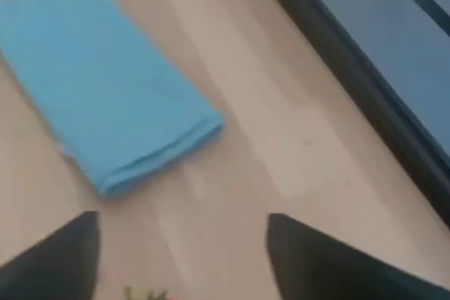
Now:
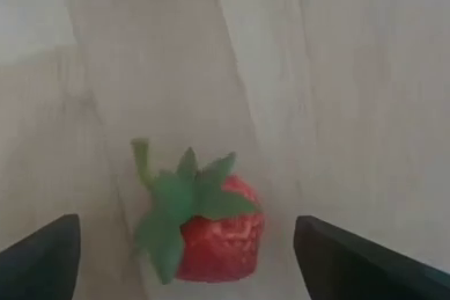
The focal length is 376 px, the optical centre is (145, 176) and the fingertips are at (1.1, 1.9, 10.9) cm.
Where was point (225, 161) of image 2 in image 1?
[163, 293]
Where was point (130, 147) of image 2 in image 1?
[123, 291]
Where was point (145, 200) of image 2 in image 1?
out of view
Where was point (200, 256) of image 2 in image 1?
out of view
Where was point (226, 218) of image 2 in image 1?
out of view
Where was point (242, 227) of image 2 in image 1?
out of view
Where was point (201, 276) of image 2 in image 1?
out of view
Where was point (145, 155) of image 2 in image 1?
[130, 294]
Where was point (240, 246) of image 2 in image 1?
out of view
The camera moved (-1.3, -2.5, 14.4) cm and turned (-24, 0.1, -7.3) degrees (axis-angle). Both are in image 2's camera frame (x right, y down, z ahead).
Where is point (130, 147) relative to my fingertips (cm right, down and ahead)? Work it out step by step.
Match in image 1: (123, 291)
Lens distortion: small, but the point shifts too little to triangulate reliably
Estimated depth ≈ 11.9 cm
Right of the camera = (x − centre x) × depth / focal length = (130 − 145) × 11.9 / 376 = -0.5 cm
Down from the camera = (y − centre y) × depth / focal length = (147 − 176) × 11.9 / 376 = -0.9 cm
Offset = (right, down, depth) − fingertips = (-0.5, -0.9, 11.9) − (1.1, 1.9, 10.9) = (-1.6, -2.8, 1.0) cm
Between the fingers? no
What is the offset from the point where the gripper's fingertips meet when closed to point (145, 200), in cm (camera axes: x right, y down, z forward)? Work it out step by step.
Match in image 1: out of view, so can't triangulate
Estimated depth ≈ 11.8 cm
Right of the camera = (x − centre x) × depth / focal length = (145 − 145) × 11.8 / 376 = 0.0 cm
Down from the camera = (y − centre y) × depth / focal length = (200 − 176) × 11.8 / 376 = 0.8 cm
Offset = (right, down, depth) − fingertips = (0.0, 0.8, 11.8) − (1.1, 1.9, 10.9) = (-1.1, -1.1, 0.9) cm
Between the fingers? maybe
